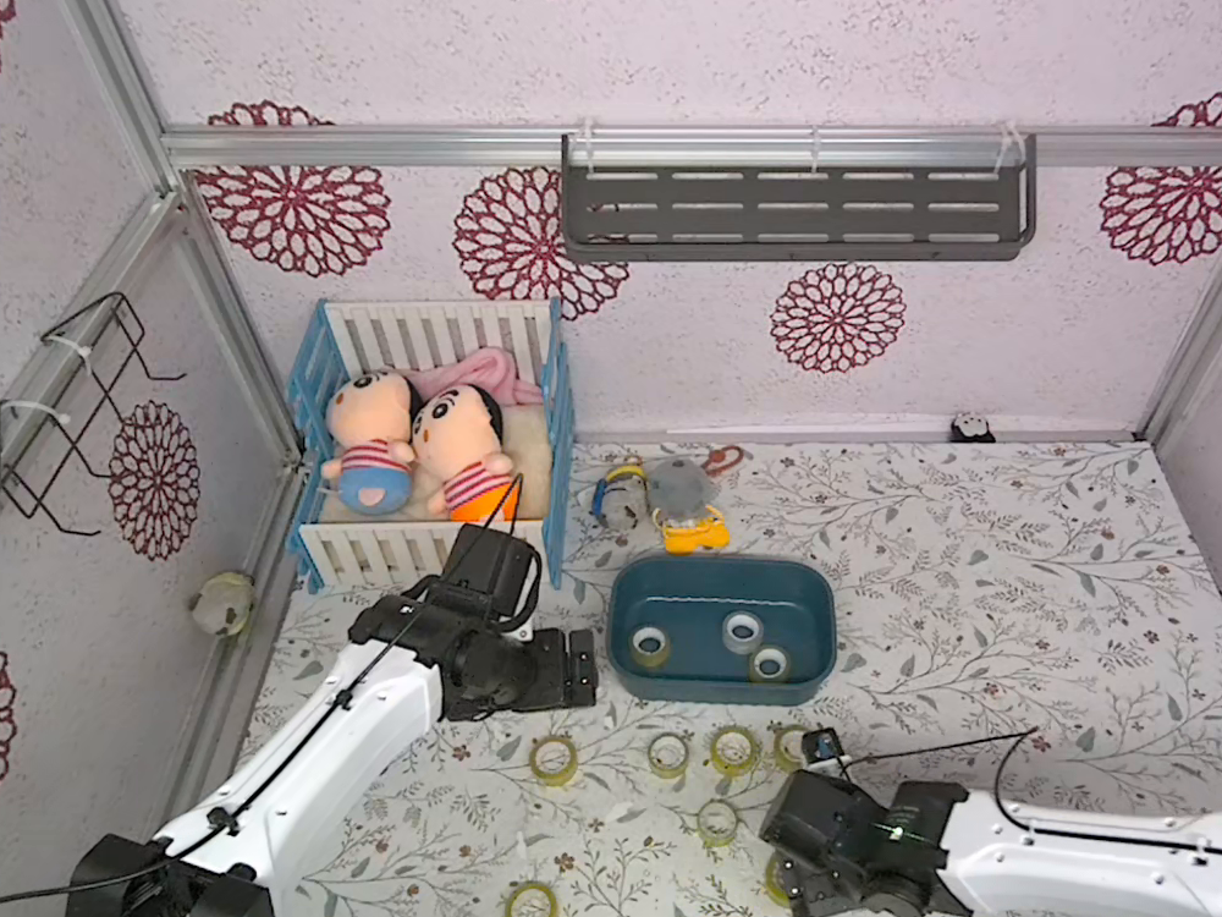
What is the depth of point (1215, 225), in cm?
105.7
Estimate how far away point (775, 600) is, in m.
1.070
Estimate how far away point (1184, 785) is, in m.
0.932
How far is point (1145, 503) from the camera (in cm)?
117.7
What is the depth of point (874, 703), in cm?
99.3
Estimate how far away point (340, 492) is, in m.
1.060
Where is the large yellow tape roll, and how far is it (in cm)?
(554, 761), 94.7 cm
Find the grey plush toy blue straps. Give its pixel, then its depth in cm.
(621, 497), 111.2 cm
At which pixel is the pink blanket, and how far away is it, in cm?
(495, 369), 112.6 cm
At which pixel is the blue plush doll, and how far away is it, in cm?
(372, 415), 107.4 cm
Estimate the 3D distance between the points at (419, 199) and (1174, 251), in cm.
88.6
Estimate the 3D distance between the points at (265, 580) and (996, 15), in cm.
102.3
